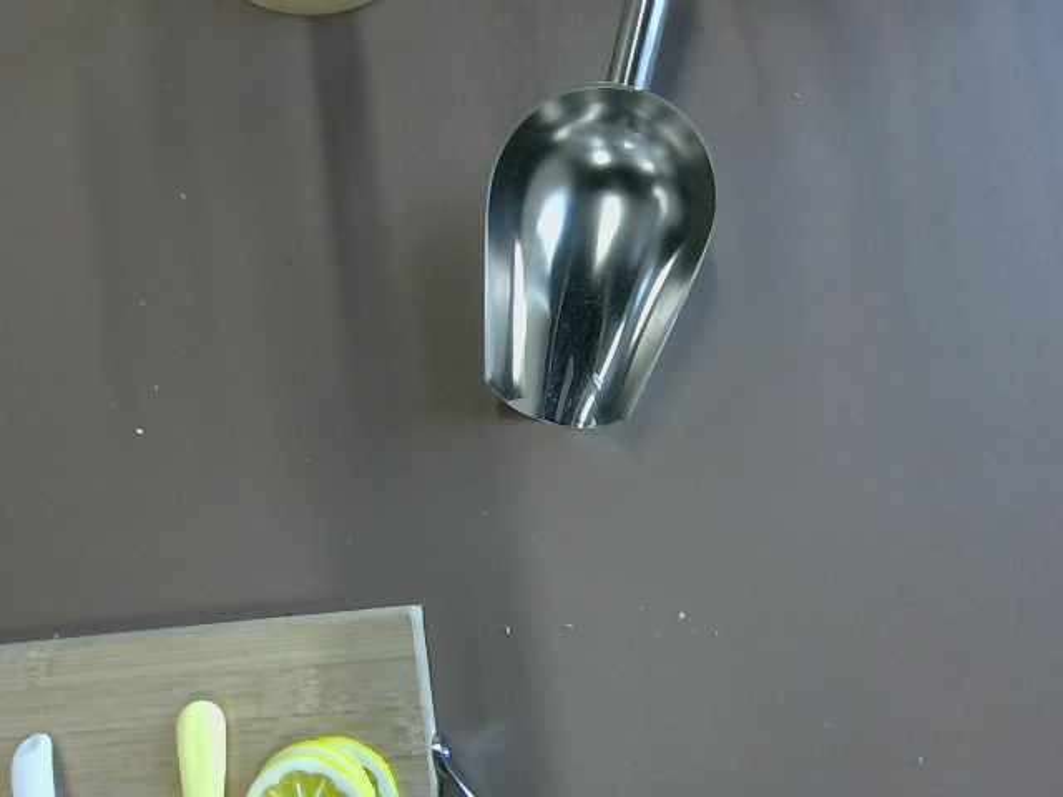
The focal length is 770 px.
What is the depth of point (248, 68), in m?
0.383
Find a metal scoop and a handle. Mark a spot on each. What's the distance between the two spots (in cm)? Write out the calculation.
Metal scoop: at (603, 183), depth ≈ 33.2 cm
Handle: at (643, 25), depth ≈ 31.5 cm
Gap across the image ≈ 6.2 cm
Depth gap = 33.2 − 31.5 = 1.7 cm
Straight-line distance = √(gap across the image² + depth gap²) = √(6.2² + 1.7²) = 6.4 cm
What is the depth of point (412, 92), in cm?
37.5
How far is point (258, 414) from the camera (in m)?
0.376
